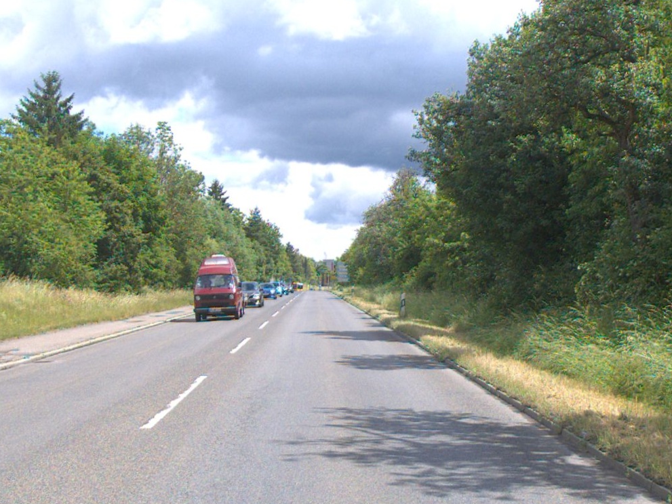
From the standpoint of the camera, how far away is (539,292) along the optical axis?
32389 millimetres

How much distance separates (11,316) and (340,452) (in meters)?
31.3

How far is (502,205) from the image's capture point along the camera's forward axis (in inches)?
1192

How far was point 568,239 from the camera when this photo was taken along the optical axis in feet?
95.3

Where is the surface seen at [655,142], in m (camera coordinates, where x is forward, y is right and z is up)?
(22.47, 6.55, 2.15)

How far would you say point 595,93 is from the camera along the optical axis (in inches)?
913

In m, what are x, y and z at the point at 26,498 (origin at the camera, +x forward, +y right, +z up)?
(7.57, -2.14, -1.63)

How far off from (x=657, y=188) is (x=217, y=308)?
84.8 feet

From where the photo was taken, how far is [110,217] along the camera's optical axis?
6324 centimetres

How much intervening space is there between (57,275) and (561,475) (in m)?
51.5

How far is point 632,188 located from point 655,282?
1.88 m

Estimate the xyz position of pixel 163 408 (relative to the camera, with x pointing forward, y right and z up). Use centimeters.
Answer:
(1297, -205, -177)

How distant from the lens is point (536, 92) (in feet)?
69.2

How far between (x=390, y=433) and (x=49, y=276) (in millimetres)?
46283

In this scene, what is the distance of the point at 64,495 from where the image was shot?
773cm

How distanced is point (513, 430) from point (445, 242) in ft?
111

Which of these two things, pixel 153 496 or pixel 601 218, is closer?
pixel 153 496

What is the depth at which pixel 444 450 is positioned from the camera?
33.1 feet

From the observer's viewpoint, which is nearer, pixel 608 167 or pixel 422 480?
pixel 422 480

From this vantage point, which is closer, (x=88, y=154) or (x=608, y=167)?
(x=608, y=167)

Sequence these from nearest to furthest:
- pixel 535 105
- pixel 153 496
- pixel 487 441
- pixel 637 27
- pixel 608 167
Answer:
pixel 153 496
pixel 487 441
pixel 637 27
pixel 535 105
pixel 608 167

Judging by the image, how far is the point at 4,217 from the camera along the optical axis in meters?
51.5

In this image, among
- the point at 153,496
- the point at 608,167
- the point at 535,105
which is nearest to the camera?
the point at 153,496
